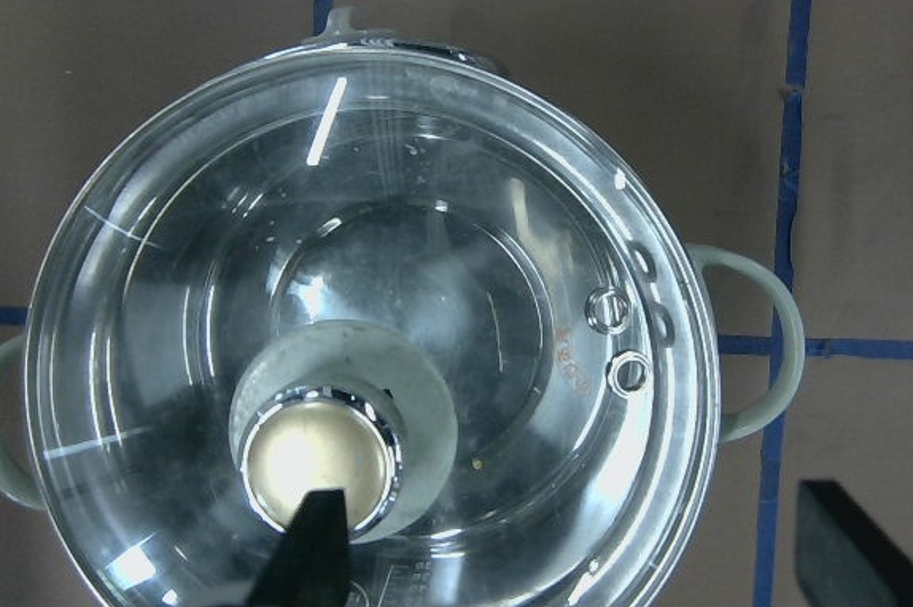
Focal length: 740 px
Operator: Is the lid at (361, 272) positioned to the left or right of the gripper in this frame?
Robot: left
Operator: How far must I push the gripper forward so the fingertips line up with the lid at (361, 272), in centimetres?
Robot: 17.0
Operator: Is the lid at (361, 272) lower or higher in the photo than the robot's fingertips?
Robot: higher
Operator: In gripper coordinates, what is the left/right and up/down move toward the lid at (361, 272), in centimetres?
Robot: left 7.9, up 2.2
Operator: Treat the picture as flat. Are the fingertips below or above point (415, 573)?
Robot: above
